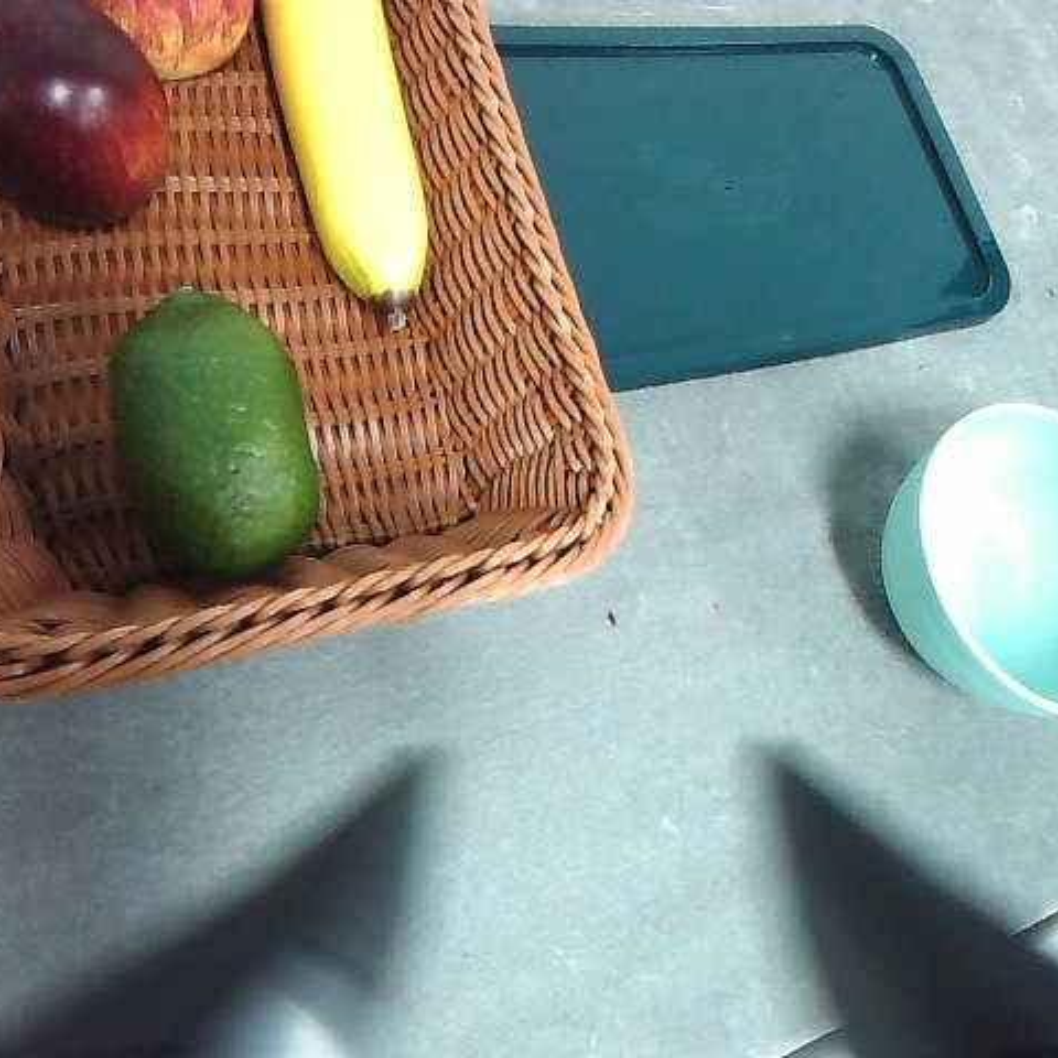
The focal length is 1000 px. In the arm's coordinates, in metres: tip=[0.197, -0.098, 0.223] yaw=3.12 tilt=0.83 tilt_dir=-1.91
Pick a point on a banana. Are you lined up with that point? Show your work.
Banana: pixel (347, 144)
Where the gripper would land if lowered vertically: (383, 897)
Error right in the picture ≈ -0.039 m
Error up in the picture ≈ 0.227 m
Picture right, in the arm's axes = (cos(yaw), sin(yaw)) = (cos(3.12), sin(3.12)) = (-1.000, 0.022)
Picture up, in the arm's axes = (-sin(yaw), cos(yaw)) = (-0.022, -1.000)
Move = error right × picture right + error up × picture up = -0.039 × (-1.000, 0.022) + 0.227 × (-0.022, -1.000) = (0.034, -0.228) m
Target = tip + move = (0.197, -0.098) + (0.034, -0.228) = (0.231, -0.326) m
Distance to move = √(0.034² + (-0.228)²) = 0.231 m
Lined up (within 0.02 m)? 0.231 ≥ 0.02, so no
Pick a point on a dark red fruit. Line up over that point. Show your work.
Dark red fruit: pixel (54, 113)
Where the gripper would land if lowered vertically: (383, 897)
Error right in the picture ≈ -0.117 m
Error up in the picture ≈ 0.197 m
Picture right, in the arm's axes = (cos(yaw), sin(yaw)) = (cos(3.12), sin(3.12)) = (-1.000, 0.022)
Picture up, in the arm's axes = (-sin(yaw), cos(yaw)) = (-0.022, -1.000)
Move = error right × picture right + error up × picture up = -0.117 × (-1.000, 0.022) + 0.197 × (-0.022, -1.000) = (0.113, -0.200) m
Target = tip + move = (0.197, -0.098) + (0.113, -0.200) = (0.310, -0.298) m
Distance to move = √(0.113² + (-0.200)²) = 0.230 m
Lined up to begin with (within 0.02 m)? 0.230 ≥ 0.02, so no
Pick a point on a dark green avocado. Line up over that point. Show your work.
Dark green avocado: pixel (217, 433)
Where the gripper would land if lowered vertically: (383, 897)
Error right in the picture ≈ -0.062 m
Error up in the picture ≈ 0.113 m
Picture right, in the arm's axes = (cos(yaw), sin(yaw)) = (cos(3.12), sin(3.12)) = (-1.000, 0.022)
Picture up, in the arm's axes = (-sin(yaw), cos(yaw)) = (-0.022, -1.000)
Move = error right × picture right + error up × picture up = -0.062 × (-1.000, 0.022) + 0.113 × (-0.022, -1.000) = (0.060, -0.114) m
Target = tip + move = (0.197, -0.098) + (0.060, -0.114) = (0.257, -0.212) m
Distance to move = √(0.060² + (-0.114)²) = 0.129 m
Lined up to begin with (within 0.02 m)? 0.129 ≥ 0.02, so no
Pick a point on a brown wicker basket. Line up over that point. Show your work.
Brown wicker basket: pixel (543, 472)
Where the gripper would land if lowered vertically: (383, 897)
Error right in the picture ≈ 0.033 m
Error up in the picture ≈ 0.124 m
Picture right, in the arm's axes = (cos(yaw), sin(yaw)) = (cos(3.12), sin(3.12)) = (-1.000, 0.022)
Picture up, in the arm's axes = (-sin(yaw), cos(yaw)) = (-0.022, -1.000)
Move = error right × picture right + error up × picture up = 0.033 × (-1.000, 0.022) + 0.124 × (-0.022, -1.000) = (-0.036, -0.123) m
Target = tip + move = (0.197, -0.098) + (-0.036, -0.123) = (0.161, -0.221) m
Distance to move = √((-0.036)² + (-0.123)²) = 0.128 m
Lined up to begin with (within 0.02 m)? 0.128 ≥ 0.02, so no
